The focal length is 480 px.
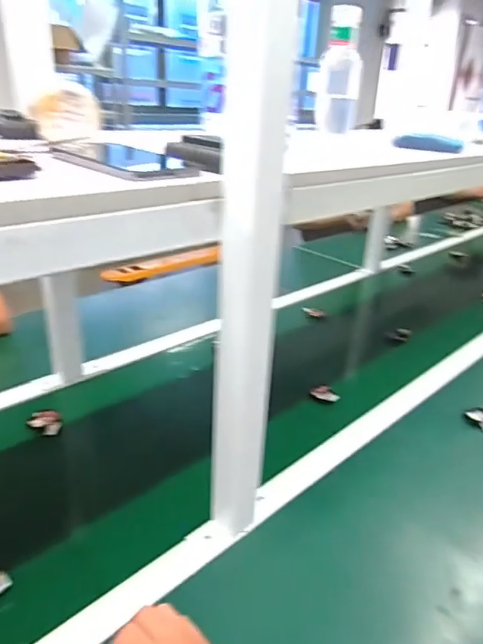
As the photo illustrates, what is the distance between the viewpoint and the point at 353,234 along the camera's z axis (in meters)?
1.793

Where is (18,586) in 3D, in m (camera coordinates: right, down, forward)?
(-0.237, 0.281, 0.520)

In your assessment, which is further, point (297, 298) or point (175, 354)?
point (297, 298)

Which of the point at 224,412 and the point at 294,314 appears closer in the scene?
the point at 224,412

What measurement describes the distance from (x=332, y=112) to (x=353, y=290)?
0.718 metres

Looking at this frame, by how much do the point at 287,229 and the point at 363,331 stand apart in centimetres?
60.0

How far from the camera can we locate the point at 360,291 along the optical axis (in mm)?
1433

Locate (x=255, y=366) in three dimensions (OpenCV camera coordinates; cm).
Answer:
(1.5, 4.5, 48.1)

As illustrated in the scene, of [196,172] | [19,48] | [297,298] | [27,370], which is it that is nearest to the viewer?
[196,172]

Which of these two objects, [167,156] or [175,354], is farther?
[175,354]

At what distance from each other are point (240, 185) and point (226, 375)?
192 mm

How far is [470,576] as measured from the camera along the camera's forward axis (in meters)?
0.546

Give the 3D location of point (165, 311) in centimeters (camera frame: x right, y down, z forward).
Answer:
(-22.5, -3.1, 144.3)

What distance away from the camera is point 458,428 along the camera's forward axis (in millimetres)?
777

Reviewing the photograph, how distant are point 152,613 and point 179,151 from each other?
0.429 metres

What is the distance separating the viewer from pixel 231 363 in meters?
0.485

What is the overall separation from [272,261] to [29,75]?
47.0 centimetres

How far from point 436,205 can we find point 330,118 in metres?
1.723

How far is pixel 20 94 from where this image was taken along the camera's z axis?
671 mm

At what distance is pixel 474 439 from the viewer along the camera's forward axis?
766mm

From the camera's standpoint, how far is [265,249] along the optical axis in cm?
43.1

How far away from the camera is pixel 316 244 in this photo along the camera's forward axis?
6.089ft

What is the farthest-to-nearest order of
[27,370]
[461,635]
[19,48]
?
[27,370]
[19,48]
[461,635]
